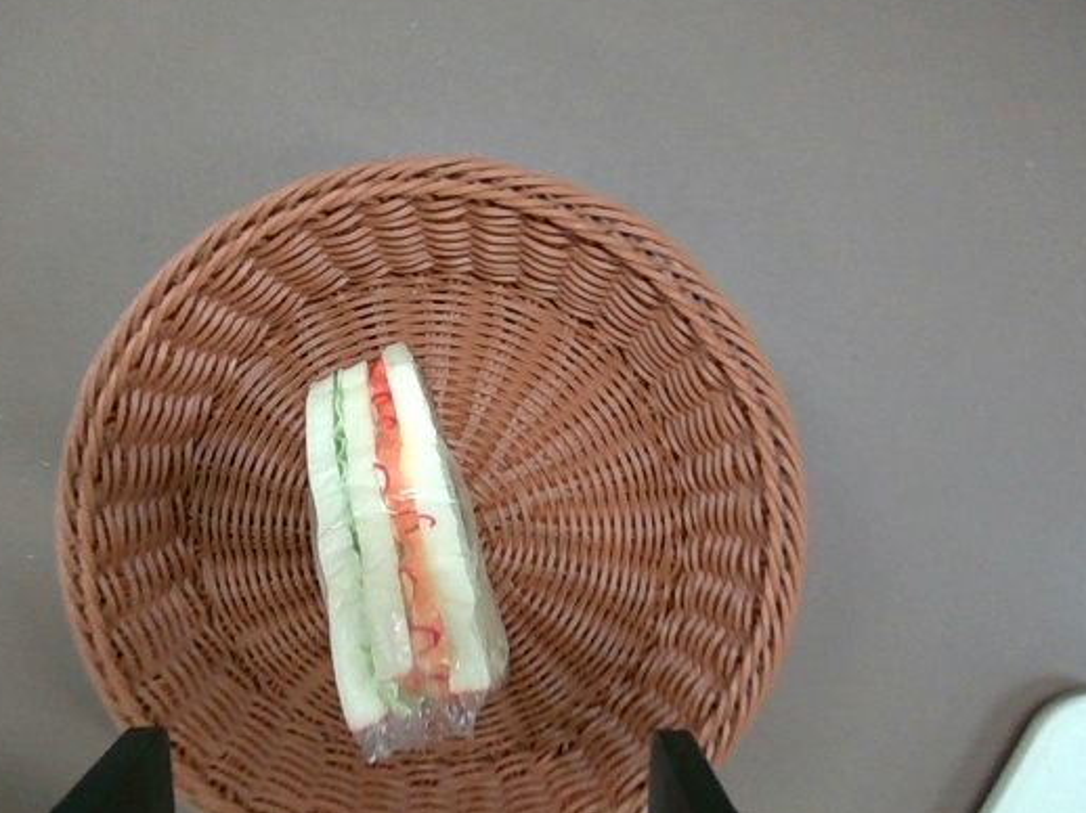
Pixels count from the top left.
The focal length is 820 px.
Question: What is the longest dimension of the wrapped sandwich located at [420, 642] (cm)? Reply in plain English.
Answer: Measured along its longest side, the wrapped sandwich located at [420, 642] is about 13.5 cm.

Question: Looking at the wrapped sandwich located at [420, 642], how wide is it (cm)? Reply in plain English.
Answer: For the wrapped sandwich located at [420, 642], the width is 5.4 cm.

